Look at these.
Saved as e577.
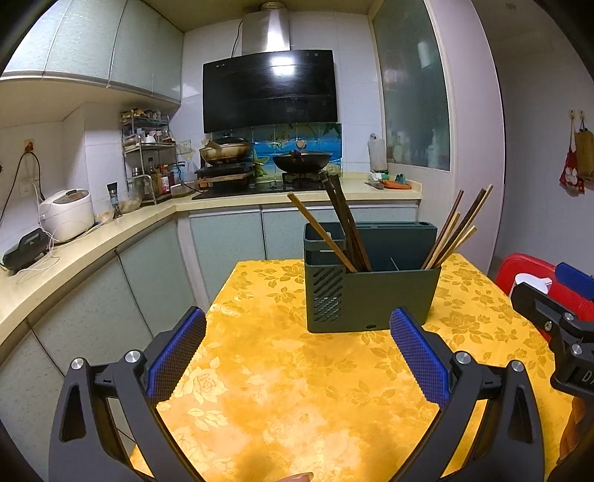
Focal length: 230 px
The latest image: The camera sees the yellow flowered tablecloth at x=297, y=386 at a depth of 0.26m.
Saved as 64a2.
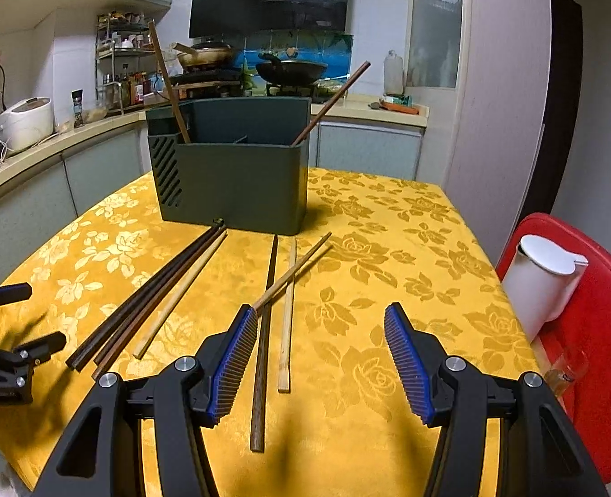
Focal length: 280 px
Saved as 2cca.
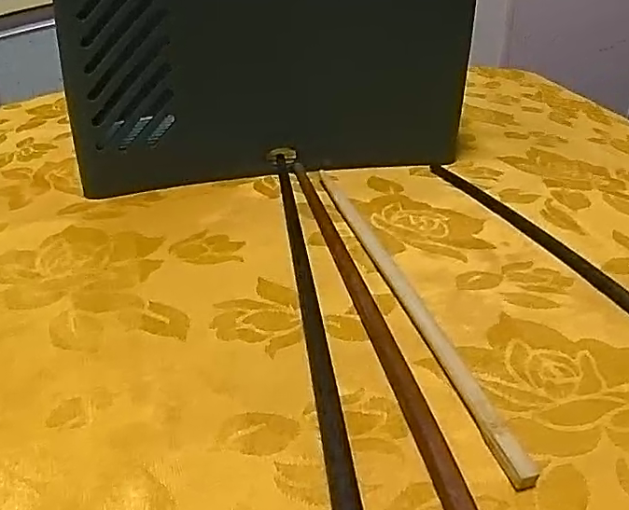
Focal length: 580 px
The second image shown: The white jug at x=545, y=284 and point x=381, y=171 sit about 0.75m from each other.
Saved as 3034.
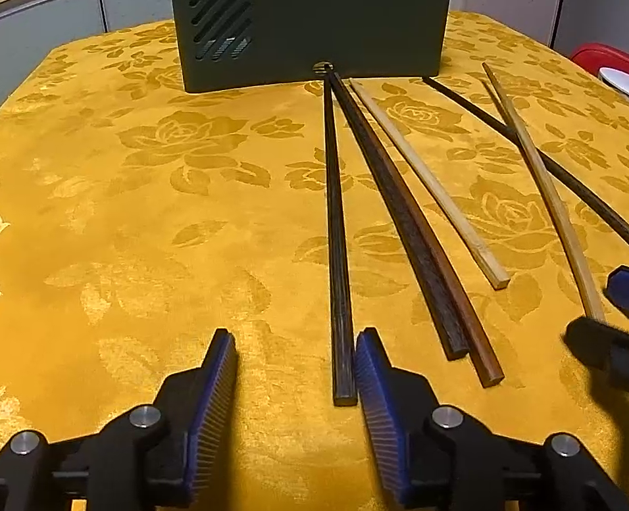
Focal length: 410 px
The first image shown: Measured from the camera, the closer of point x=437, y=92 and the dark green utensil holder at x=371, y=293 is the dark green utensil holder at x=371, y=293.
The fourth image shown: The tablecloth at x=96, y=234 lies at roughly 0.17m from the camera.
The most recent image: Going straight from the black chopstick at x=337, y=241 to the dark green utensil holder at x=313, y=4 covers 0.19m.
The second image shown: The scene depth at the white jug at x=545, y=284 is 0.35m.
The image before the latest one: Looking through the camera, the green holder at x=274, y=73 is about 0.28m away.
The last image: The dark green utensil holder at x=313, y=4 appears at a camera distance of 0.24m.
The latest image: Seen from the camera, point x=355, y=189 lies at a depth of 0.19m.
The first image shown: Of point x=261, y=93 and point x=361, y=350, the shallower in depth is point x=361, y=350.
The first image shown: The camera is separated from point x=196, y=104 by 1.28m.
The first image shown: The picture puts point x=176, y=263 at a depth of 1.04m.
